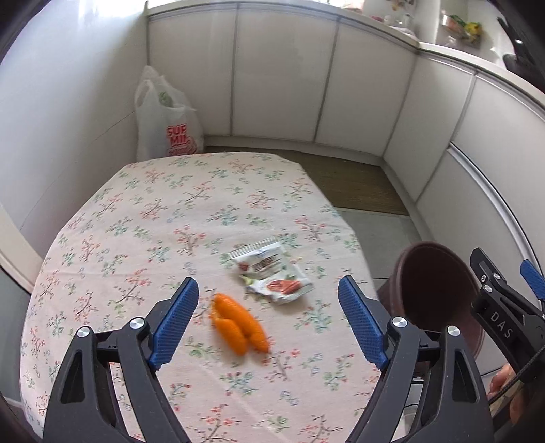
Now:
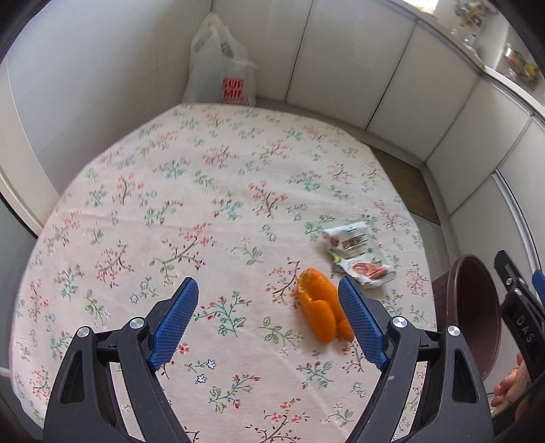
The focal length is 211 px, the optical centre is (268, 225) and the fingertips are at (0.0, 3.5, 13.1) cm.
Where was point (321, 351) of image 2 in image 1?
[240, 363]
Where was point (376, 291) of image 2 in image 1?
[296, 304]
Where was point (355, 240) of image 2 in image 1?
[267, 261]
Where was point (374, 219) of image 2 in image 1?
[294, 236]
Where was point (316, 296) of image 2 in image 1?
[224, 316]
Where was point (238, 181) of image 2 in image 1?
[166, 229]
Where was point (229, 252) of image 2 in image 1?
[160, 288]
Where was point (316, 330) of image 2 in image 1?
[229, 345]
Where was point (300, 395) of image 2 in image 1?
[226, 402]
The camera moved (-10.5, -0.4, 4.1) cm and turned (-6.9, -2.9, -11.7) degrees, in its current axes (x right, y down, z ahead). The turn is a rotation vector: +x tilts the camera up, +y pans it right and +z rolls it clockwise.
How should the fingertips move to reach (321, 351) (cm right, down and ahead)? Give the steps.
Same point in image 1: (240, 363)
Lens distortion: too large to triangulate
Depth ≈ 18.4 cm
Right of the camera ≈ 5.4 cm
Down from the camera ≈ 12.9 cm
From the fingertips = (right, down, depth) − fingertips = (5.4, 12.9, 18.4) − (0.0, 3.5, 13.1) = (5.4, 9.4, 5.3) cm
Between the fingers? no
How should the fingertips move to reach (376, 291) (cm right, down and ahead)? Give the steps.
Same point in image 1: (296, 304)
Lens distortion: too large to triangulate
Depth ≈ 23.4 cm
Right of the camera ≈ 13.8 cm
Down from the camera ≈ 8.3 cm
From the fingertips = (right, down, depth) − fingertips = (13.8, 8.3, 23.4) − (0.0, 3.5, 13.1) = (13.8, 4.8, 10.3) cm
Between the fingers? no
